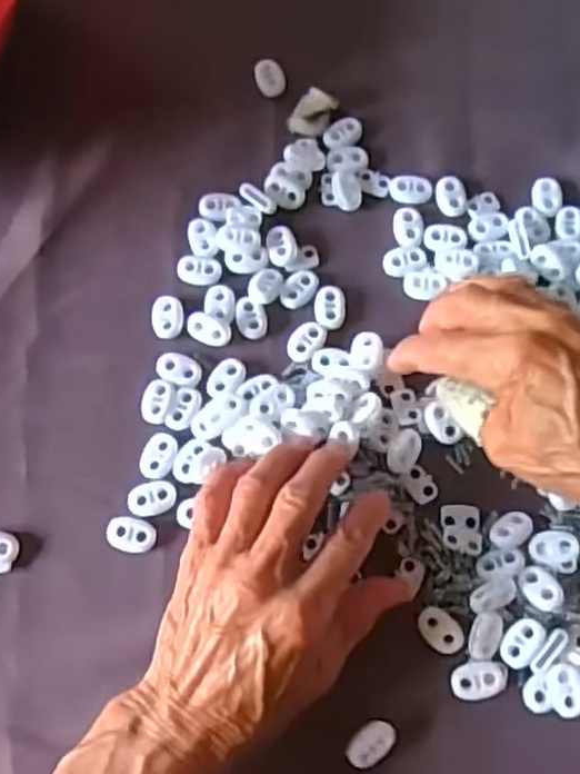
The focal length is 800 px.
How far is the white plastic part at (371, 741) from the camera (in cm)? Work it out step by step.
Opposite edges: (350, 764), (391, 724)
Real span ≈ 2.5 cm
Span in the image = √((391 − 350)² + (764 − 724)²) = 57 px
Distance from the camera = focal length × real span / span in the image = 800 × 2.5 / 57 = 35.1 cm
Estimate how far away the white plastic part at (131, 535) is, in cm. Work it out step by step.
Opposite edges: (105, 534), (157, 534)
Real span ≈ 2.4 cm
Span in the image = 157 − 105 = 52 px
Distance from the camera = focal length × real span / span in the image = 800 × 2.4 / 52 = 36.9 cm
